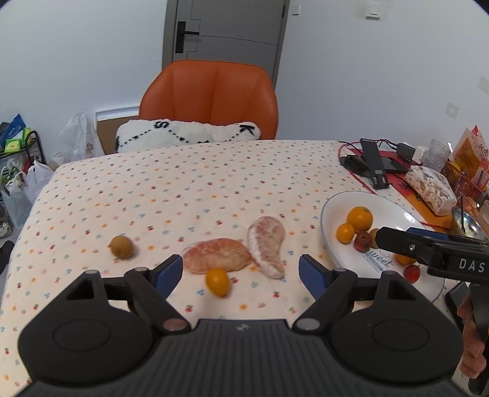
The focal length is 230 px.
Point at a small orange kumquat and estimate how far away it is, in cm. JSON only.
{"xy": [218, 281], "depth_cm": 20.6}
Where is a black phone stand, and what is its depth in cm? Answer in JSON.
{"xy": [374, 165], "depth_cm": 43.3}
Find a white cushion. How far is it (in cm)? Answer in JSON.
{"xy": [186, 134], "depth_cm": 67.4}
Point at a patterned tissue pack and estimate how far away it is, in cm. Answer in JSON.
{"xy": [431, 189], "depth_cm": 38.8}
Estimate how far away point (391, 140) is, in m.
0.856
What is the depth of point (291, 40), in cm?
133.3
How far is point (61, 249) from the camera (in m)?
0.215
